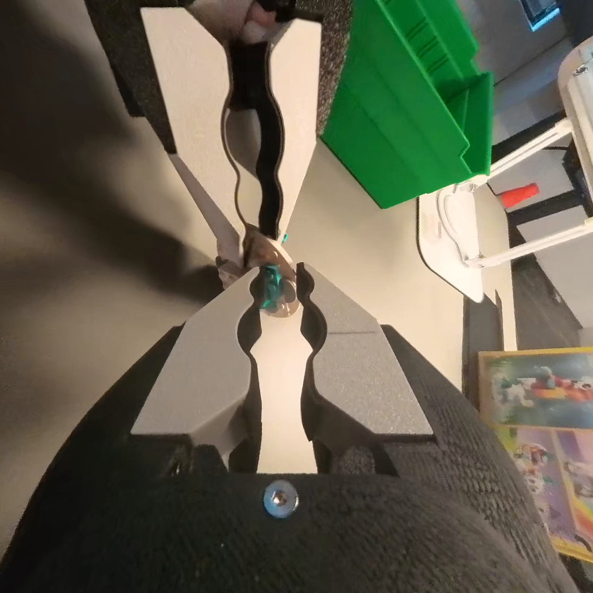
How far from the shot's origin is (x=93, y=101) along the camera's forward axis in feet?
0.537

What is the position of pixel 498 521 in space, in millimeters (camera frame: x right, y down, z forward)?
(34, 38, 53)

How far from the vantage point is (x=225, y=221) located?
0.432 feet

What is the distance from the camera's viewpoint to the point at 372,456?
64 millimetres

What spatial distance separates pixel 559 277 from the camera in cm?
357.8

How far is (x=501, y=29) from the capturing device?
2003 mm

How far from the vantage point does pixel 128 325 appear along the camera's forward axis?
0.499 feet

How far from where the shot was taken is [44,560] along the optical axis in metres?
0.045

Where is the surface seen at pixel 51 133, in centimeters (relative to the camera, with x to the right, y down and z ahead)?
(-12.9, -8.6, 14.7)

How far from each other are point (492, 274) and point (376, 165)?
345mm

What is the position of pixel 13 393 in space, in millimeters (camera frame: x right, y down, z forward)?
(-120, 41, 119)

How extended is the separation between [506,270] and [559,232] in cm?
24.3

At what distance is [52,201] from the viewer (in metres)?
0.142

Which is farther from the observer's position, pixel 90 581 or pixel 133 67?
pixel 133 67

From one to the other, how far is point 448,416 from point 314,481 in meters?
0.036

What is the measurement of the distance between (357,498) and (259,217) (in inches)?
5.03

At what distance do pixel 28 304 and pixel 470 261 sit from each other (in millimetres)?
471

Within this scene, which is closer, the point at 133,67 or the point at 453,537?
the point at 453,537

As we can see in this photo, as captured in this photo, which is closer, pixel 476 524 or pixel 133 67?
pixel 476 524

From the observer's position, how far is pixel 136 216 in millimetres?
166

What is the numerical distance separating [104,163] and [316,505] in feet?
0.632
